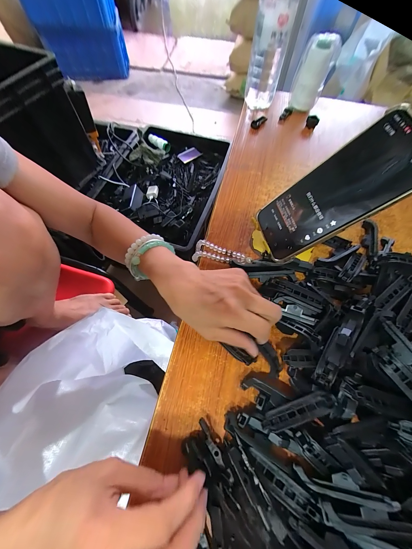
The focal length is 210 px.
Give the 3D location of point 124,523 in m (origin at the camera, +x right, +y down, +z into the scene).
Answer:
(-0.051, 0.157, 0.131)

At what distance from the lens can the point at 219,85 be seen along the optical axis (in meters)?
1.806

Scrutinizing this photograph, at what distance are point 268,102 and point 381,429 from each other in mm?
642

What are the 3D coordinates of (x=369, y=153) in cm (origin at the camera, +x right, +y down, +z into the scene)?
(16.1, -11.9, 20.4)

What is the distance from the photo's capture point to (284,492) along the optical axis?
0.181 meters

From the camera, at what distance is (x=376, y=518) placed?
0.165 metres

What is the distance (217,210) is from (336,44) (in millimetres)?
420

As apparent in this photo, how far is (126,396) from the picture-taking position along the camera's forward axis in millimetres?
451

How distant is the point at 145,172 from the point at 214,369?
33.59 inches

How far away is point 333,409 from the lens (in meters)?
0.190

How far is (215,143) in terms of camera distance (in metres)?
0.880

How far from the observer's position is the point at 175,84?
1.760 metres

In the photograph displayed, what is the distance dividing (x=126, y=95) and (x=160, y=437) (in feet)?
7.005

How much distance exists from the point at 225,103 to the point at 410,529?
2342 mm

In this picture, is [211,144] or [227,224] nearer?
[227,224]

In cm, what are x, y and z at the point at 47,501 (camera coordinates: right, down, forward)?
(-11.7, 16.7, 15.3)

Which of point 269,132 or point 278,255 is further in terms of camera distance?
point 269,132

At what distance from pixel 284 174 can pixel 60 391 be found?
1.891ft

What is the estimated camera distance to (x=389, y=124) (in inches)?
7.58

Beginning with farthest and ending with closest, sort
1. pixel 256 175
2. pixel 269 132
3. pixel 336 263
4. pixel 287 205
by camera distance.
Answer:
pixel 269 132, pixel 256 175, pixel 336 263, pixel 287 205

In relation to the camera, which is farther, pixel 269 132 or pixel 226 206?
pixel 269 132

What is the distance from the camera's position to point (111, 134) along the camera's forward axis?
872mm

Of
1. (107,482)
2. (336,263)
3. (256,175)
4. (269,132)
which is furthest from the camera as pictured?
(269,132)
